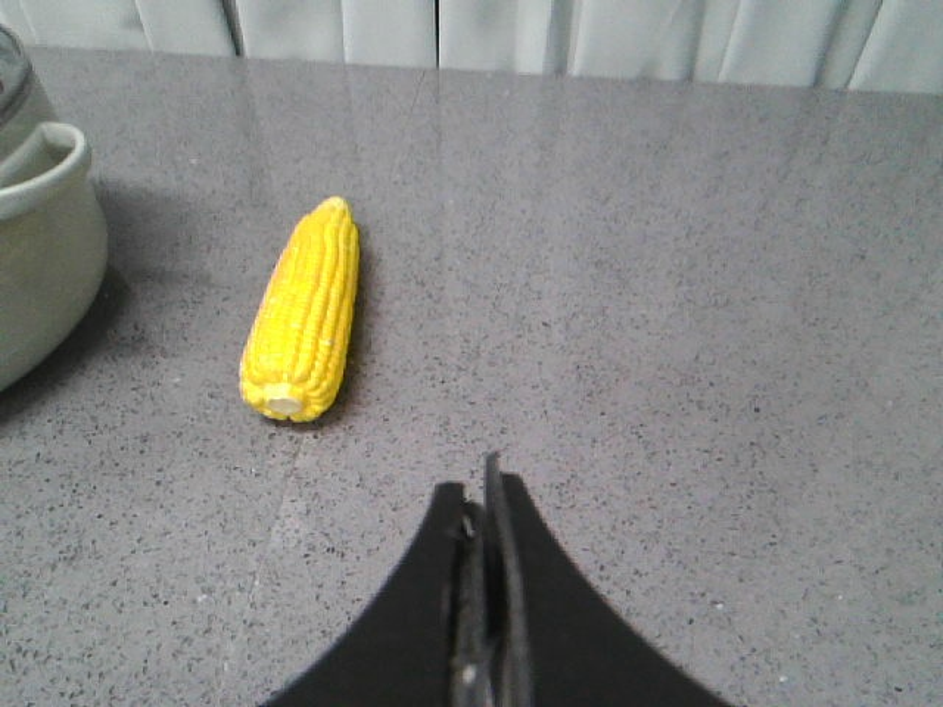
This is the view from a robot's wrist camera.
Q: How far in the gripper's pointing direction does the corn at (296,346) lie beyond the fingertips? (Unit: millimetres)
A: Looks like 236 millimetres.
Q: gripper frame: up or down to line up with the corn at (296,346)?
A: The gripper should go down.
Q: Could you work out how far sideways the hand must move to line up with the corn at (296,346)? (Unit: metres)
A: Should be 0.089 metres left.
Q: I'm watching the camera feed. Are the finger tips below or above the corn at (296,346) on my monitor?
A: The finger tips appear below the corn at (296,346) in the image.
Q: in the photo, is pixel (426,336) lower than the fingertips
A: No.
